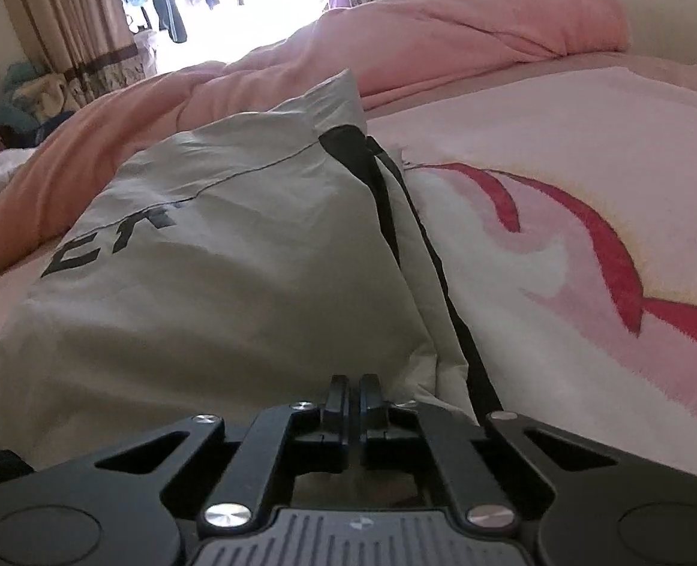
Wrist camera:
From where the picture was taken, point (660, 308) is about 163 millimetres away.
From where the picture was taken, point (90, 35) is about 1819 millimetres away.
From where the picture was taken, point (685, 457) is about 108 millimetres away.
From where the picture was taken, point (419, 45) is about 667 millimetres away.
